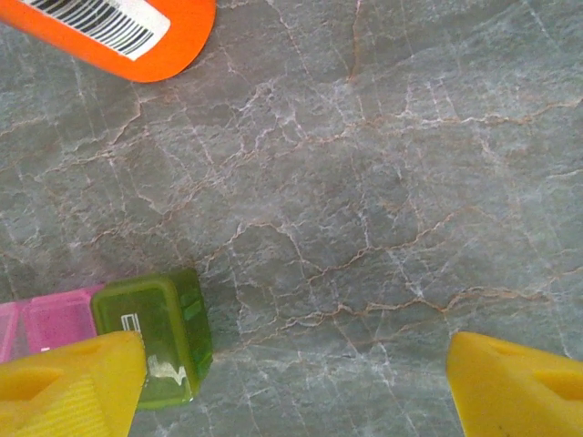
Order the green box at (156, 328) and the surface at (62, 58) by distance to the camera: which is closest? The green box at (156, 328)
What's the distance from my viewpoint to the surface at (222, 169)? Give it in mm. 126 millimetres
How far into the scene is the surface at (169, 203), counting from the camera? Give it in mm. 131 millimetres
